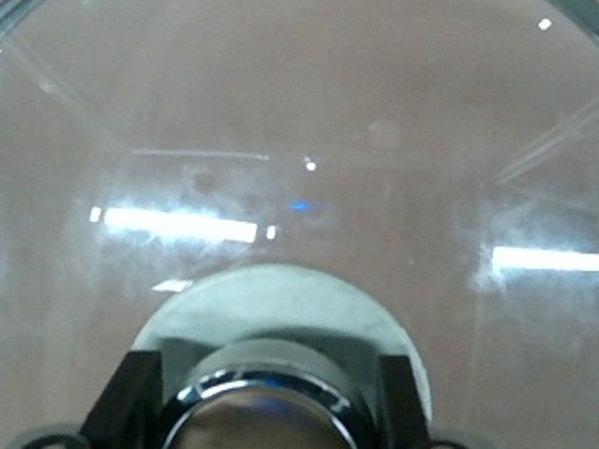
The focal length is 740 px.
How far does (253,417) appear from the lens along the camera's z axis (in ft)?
0.451

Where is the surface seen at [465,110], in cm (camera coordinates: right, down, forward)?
(8.6, -5.9, 37.4)

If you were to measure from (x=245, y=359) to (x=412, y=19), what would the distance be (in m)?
0.264

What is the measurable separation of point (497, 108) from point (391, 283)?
0.344ft

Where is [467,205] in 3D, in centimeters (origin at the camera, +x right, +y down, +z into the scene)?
(8.2, -1.0, 36.0)

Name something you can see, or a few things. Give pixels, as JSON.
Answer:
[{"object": "lid", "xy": [308, 150]}]

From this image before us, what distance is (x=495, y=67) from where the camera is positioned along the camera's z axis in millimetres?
373

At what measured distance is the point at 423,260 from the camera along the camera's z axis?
37.0cm

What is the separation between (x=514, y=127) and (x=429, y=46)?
6.0cm

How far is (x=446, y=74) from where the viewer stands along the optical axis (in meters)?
0.372

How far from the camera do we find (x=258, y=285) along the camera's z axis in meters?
0.162

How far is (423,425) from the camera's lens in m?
0.134

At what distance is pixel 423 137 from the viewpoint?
37.4 cm

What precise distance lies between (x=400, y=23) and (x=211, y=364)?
261mm

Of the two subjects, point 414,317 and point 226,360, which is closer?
point 226,360

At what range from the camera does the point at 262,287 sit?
0.161 metres
